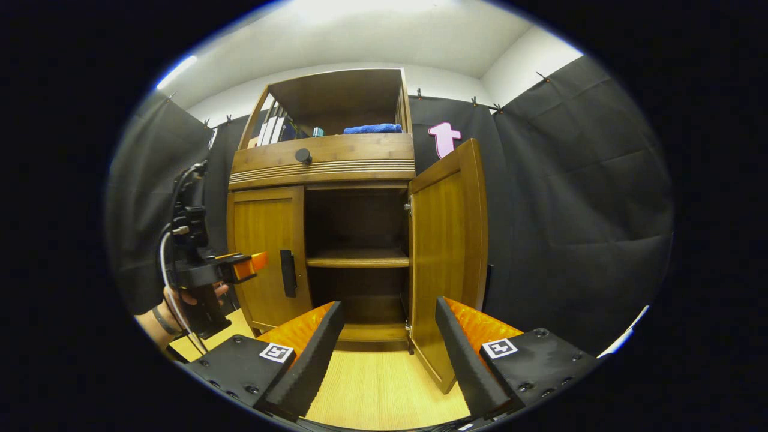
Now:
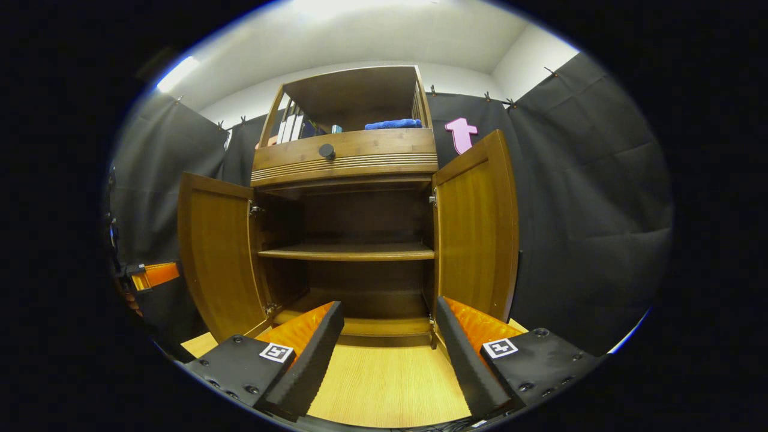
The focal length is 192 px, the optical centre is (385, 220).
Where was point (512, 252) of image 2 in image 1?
moved
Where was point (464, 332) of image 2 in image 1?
on the gripper
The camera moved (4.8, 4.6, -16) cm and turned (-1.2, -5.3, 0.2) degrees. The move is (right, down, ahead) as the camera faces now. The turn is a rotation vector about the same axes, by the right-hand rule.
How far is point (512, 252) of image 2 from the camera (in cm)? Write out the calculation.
Same point in image 1: it moved, so can't triangulate
Depth ≈ 18.0 cm
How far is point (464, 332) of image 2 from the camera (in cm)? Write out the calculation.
Same point in image 1: it moves with the camera, so can't triangulate
Depth ≈ 9.1 cm
